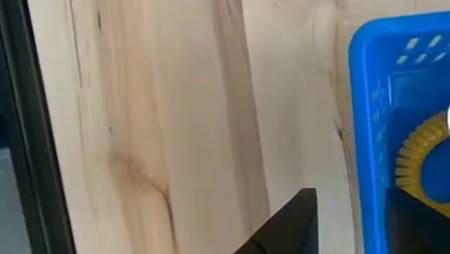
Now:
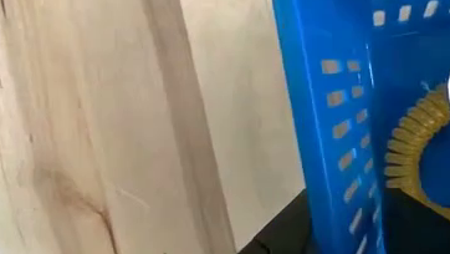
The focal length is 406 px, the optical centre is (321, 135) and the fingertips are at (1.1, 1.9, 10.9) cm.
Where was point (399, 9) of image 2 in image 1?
[419, 55]
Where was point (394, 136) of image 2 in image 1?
[405, 145]
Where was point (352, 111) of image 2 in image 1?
[380, 125]
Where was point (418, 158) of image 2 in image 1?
[421, 163]
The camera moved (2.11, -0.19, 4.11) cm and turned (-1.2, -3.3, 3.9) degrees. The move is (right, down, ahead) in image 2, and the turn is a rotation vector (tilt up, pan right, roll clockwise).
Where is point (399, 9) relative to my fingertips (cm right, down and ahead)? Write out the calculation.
In image 1: (419, 55)
Lens distortion: small
With the camera's turn undone = (419, 55) rotated by (1.2, 3.3, -3.9) degrees = (438, 37)
Disparity in x = 438 − 399 = 39 px
Pixels from centre = 438 − 321 = 117 px
Depth = (focal length × move right − pixels from centre × move ahead) / disparity = (406 × 2.11 − 117 × 4.11) / 39 = (856.66 − 480.87) / 39 = 375.79 / 39 = 9.6 cm
Right of the camera = (x − centre x) × depth / focal length = (399 − 321) × 9.6 / 406 = 1.8 cm
Down from the camera = (y − centre y) × depth / focal length = (9 − 135) × 9.6 / 406 = -3.0 cm
Offset = (right, down, depth) − fingertips = (1.8, -3.0, 9.6) − (1.1, 1.9, 10.9) = (0.7, -4.9, -1.3) cm
If I closed now, would that point be between the fingertips? no
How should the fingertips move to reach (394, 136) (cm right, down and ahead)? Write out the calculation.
In image 1: (405, 145)
Lens distortion: small
With the camera's turn undone = (405, 145) rotated by (1.2, 3.3, -3.9) degrees = (430, 130)
Disparity in x = 430 − 394 = 36 px
Pixels from centre = 430 − 321 = 109 px
Depth = (focal length × move right − pixels from centre × move ahead) / disparity = (406 × 2.11 − 109 × 4.11) / 36 = (856.66 − 447.99) / 36 = 408.67 / 36 = 11.4 cm
Right of the camera = (x − centre x) × depth / focal length = (394 − 321) × 11.4 / 406 = 2.0 cm
Down from the camera = (y − centre y) × depth / focal length = (136 − 135) × 11.4 / 406 = 0.0 cm
Offset = (right, down, depth) − fingertips = (2.0, 0.0, 11.4) − (1.1, 1.9, 10.9) = (0.9, -1.9, 0.5) cm
If I closed now, would that point be between the fingertips? maybe
